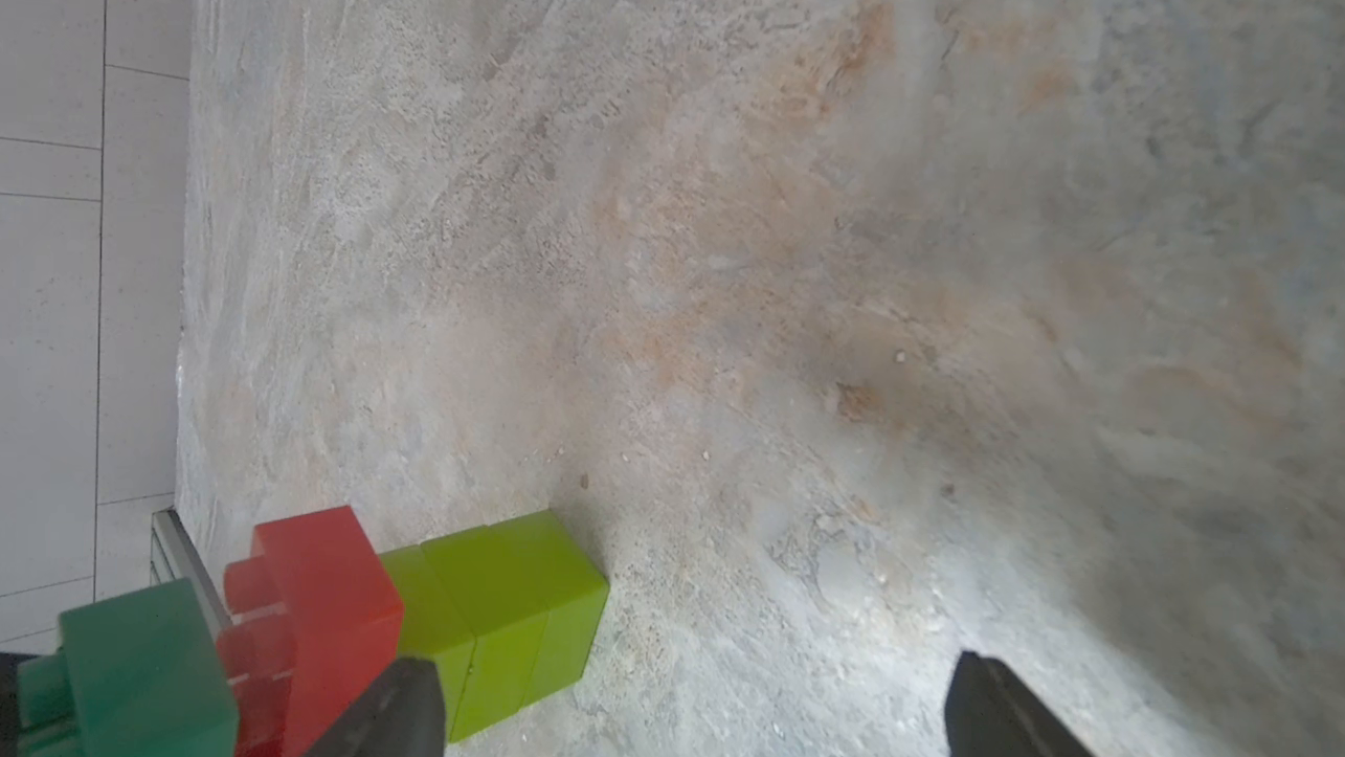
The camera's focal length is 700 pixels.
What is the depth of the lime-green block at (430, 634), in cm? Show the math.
Physical size ~ 3.5 cm
Edge pixels: (382, 554), (463, 688)
Size in the image = sqrt((463 - 382)**2 + (688 - 554)**2) = 157 px
Distance = focal length * physical size / size in the image = 700 * 3.5 / 157 = 15.6 cm
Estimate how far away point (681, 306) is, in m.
0.167
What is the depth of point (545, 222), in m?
0.206
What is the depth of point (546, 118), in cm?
20.6
